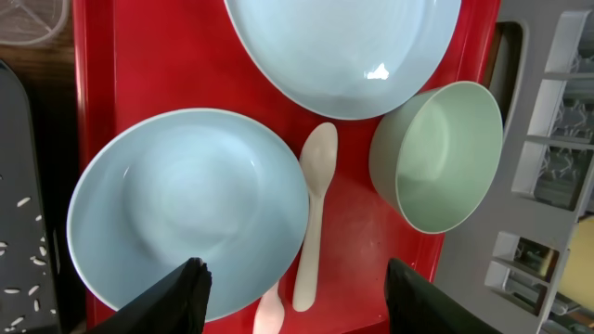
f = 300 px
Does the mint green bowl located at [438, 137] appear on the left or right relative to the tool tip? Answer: Right
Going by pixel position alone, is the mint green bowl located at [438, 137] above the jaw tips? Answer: Yes
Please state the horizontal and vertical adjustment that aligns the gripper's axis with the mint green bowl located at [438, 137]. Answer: 0.130m right; 0.024m down
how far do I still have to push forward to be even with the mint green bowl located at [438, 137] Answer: Approximately 0.189m
